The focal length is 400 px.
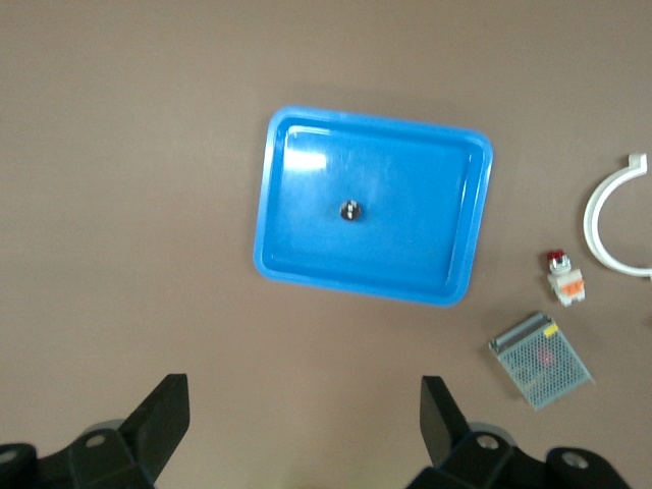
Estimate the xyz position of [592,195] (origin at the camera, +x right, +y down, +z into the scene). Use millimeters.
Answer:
(398, -81, 592)

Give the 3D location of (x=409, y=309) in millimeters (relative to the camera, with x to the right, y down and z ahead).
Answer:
(129, 98, 640)

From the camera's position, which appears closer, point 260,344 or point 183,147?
point 183,147

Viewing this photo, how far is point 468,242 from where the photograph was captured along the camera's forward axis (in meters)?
0.590

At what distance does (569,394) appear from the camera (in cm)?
64.6

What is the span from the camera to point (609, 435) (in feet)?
2.139

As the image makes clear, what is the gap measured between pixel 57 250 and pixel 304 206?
1.391 feet

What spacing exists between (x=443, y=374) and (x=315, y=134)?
44.0 centimetres

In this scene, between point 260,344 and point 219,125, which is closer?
point 219,125

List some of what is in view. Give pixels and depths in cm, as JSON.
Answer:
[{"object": "table", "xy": [303, 424], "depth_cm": 67.9}, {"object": "capacitor", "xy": [349, 211], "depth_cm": 57.5}, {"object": "blue tray", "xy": [268, 195], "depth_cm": 59.5}]

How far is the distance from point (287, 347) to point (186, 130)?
1.265 ft

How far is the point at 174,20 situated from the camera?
59.5 cm

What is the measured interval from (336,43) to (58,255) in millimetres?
569

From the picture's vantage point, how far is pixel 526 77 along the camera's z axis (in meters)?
0.580

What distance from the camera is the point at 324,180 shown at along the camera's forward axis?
61.5cm

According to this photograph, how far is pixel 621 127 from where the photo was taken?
1.911 feet

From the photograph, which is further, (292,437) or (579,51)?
(292,437)

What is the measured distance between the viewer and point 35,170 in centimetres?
64.0
